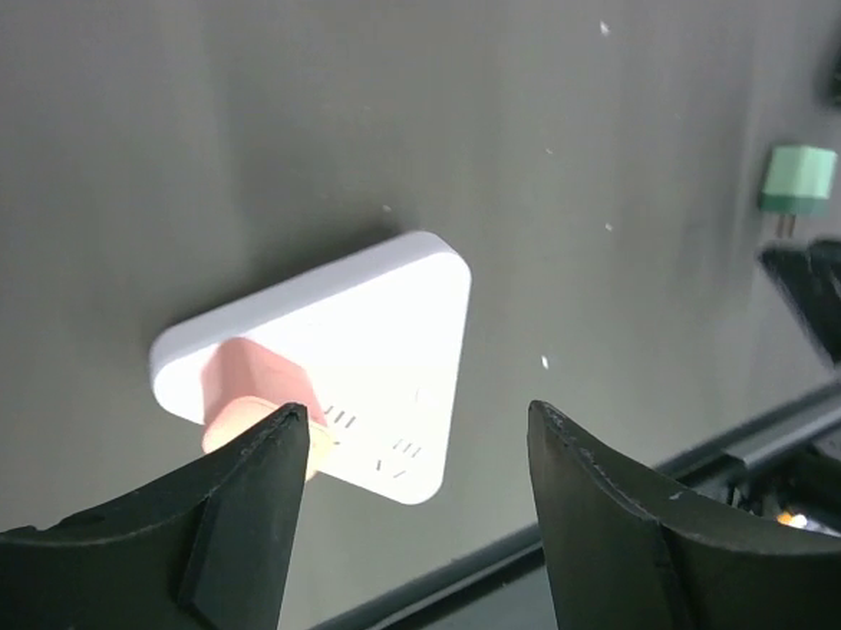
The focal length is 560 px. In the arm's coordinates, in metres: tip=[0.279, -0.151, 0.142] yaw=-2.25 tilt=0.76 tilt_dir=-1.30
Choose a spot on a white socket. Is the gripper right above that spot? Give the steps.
White socket: pixel (362, 343)
Spot straight below the gripper: (313, 342)
Gap right in the image ≈ 0.021 m
Gap up in the image ≈ -0.004 m
Image right, in the arm's axes = (cos(yaw), sin(yaw)) = (cos(-2.25), sin(-2.25)) = (-0.628, -0.778)
Image up, in the arm's axes = (-sin(yaw), cos(yaw)) = (0.778, -0.628)
Move = gap right * image right + gap up * image up = 0.021 * (-0.628, -0.778) + (-0.004) * (0.778, -0.628) = (-0.016, -0.014) m
Target = tip + move = (0.279, -0.151) + (-0.016, -0.014) = (0.263, -0.165) m
Distance to move = sqrt((-0.016)^2 + (-0.014)^2) = 0.021 m
Lined up (within 0.02 m)? 0.021 >= 0.02, so no
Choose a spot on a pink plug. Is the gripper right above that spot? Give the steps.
Pink plug: pixel (247, 393)
Spot straight below the gripper: (313, 342)
Gap right in the image ≈ -0.033 m
Gap up in the image ≈ -0.005 m
Image right, in the arm's axes = (cos(yaw), sin(yaw)) = (cos(-2.25), sin(-2.25)) = (-0.628, -0.778)
Image up, in the arm's axes = (-sin(yaw), cos(yaw)) = (0.778, -0.628)
Move = gap right * image right + gap up * image up = -0.033 * (-0.628, -0.778) + (-0.005) * (0.778, -0.628) = (0.017, 0.029) m
Target = tip + move = (0.279, -0.151) + (0.017, 0.029) = (0.296, -0.122) m
Distance to move = sqrt(0.017^2 + 0.029^2) = 0.034 m
Lined up (within 0.02 m)? 0.034 >= 0.02, so no
